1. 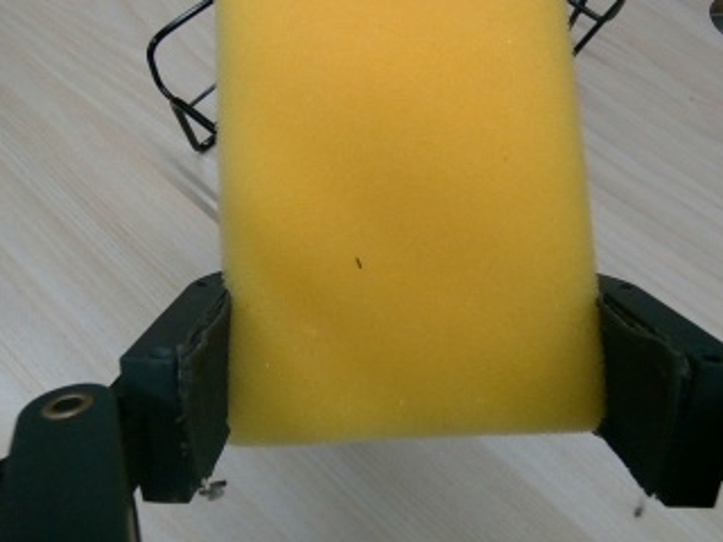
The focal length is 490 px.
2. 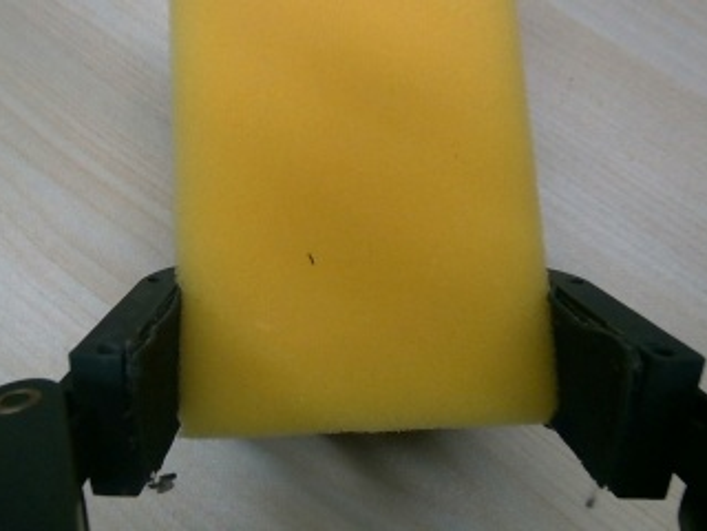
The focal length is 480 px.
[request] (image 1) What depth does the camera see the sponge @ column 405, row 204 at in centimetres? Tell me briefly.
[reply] Estimated at 8.8 cm.
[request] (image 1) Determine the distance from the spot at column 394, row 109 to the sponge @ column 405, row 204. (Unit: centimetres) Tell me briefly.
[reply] approx 1.8 cm
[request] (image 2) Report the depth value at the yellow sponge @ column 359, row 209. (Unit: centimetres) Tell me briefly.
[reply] It's 8.6 cm away.
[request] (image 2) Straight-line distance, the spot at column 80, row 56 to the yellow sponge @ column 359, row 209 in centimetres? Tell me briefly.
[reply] Around 10.7 cm, point to point.
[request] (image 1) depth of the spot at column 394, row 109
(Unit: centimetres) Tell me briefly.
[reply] 8.9 cm or so.
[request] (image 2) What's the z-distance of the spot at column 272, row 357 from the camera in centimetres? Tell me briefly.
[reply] Roughly 8.3 cm.
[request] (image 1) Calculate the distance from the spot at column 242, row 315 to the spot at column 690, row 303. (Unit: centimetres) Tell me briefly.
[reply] Roughly 23.8 cm in a straight line.
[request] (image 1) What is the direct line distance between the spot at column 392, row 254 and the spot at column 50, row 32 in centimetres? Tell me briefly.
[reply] That's roughly 31.3 cm.
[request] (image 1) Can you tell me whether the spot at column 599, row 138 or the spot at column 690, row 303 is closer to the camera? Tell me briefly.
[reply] That would be the spot at column 690, row 303.
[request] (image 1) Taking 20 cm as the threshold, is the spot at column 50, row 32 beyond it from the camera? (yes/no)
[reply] yes
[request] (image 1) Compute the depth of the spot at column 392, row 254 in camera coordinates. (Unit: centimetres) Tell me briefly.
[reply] Around 8.7 cm.
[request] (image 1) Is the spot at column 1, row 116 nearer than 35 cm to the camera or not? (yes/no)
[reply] yes
